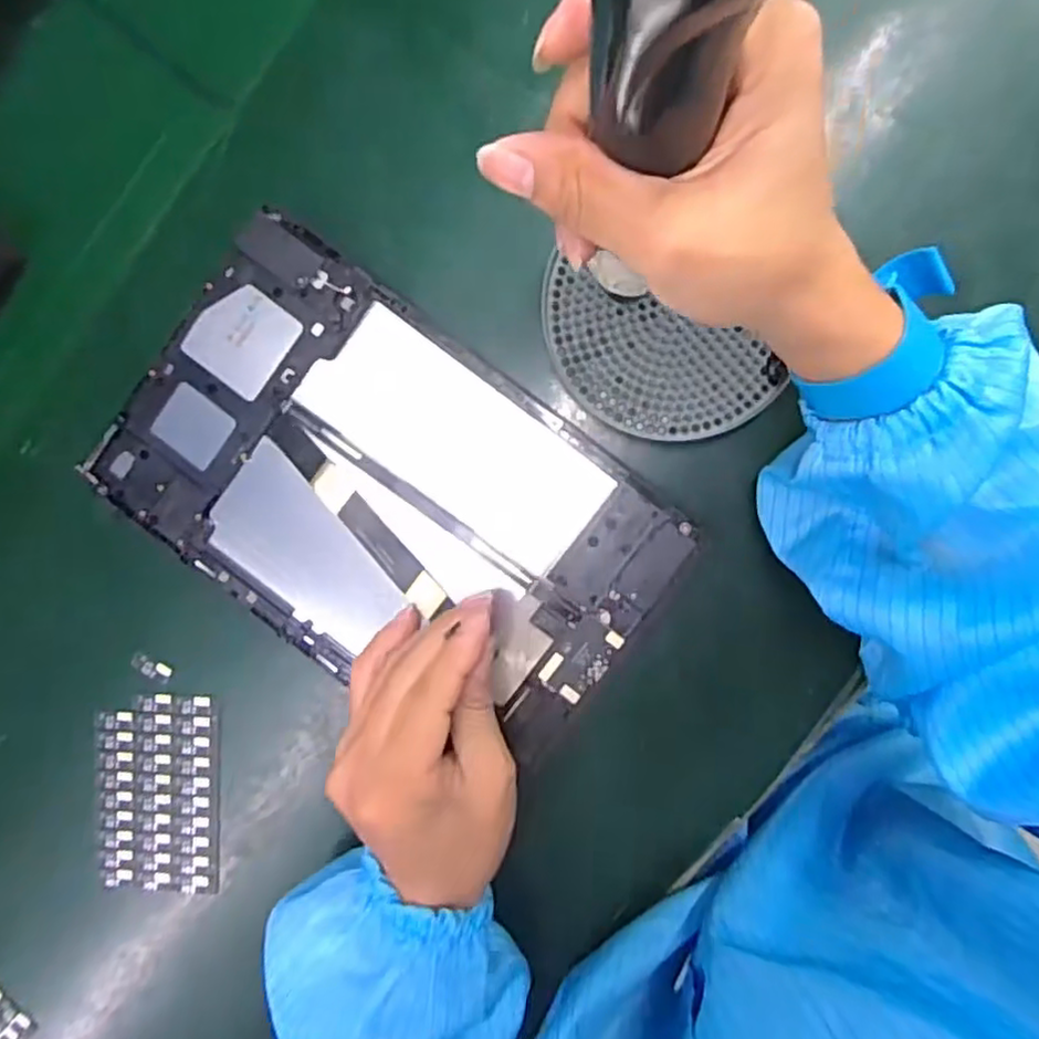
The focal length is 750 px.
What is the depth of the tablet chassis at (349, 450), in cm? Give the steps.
Opposite edges: (168, 339), (611, 667)
Real size ≈ 24.4 cm
Apparent size = sqrt((611 - 168)^2 + (667 - 339)^2) = 551 px
Depth = focal length * real size / apparent size = 750 * 24.4 / 551 = 33.2 cm
